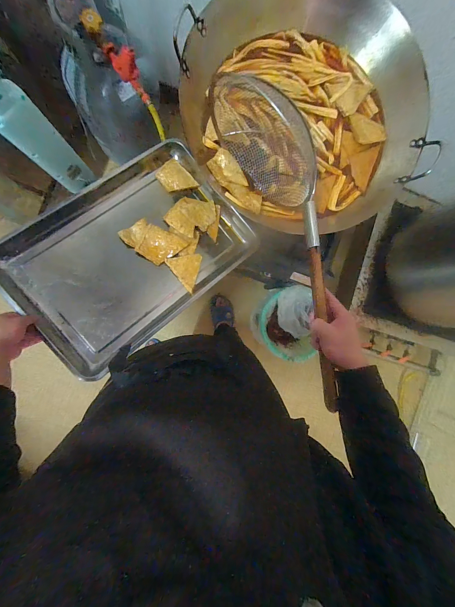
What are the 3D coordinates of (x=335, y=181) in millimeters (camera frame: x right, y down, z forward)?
(270, -304, 656)

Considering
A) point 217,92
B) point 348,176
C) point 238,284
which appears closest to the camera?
point 217,92

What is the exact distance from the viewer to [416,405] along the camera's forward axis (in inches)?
49.20

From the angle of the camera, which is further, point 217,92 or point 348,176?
point 348,176

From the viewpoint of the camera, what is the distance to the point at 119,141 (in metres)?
0.865

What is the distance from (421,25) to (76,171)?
38.38 inches

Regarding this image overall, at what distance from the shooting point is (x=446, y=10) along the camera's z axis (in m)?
0.646

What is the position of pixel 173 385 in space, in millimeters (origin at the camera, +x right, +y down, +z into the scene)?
(-75, 113, 361)

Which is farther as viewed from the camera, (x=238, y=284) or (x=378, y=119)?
(x=238, y=284)

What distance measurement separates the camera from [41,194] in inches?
39.68

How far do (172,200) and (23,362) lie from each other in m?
0.535

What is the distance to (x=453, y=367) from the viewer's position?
1.260 m

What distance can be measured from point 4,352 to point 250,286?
98.7 centimetres

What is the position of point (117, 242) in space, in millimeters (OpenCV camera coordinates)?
(-280, -156, 664)

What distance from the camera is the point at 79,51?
2.273 feet

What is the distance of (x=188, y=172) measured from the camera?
0.693m

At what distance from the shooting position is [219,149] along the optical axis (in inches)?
24.21

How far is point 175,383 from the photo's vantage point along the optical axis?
0.361 metres

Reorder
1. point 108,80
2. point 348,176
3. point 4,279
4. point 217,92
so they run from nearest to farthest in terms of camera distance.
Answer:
point 4,279 → point 217,92 → point 348,176 → point 108,80

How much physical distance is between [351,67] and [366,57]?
0.034 meters

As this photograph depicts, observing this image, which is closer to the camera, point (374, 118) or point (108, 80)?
point (374, 118)

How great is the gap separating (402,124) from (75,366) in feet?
3.078

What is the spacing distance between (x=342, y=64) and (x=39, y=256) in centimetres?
85.4
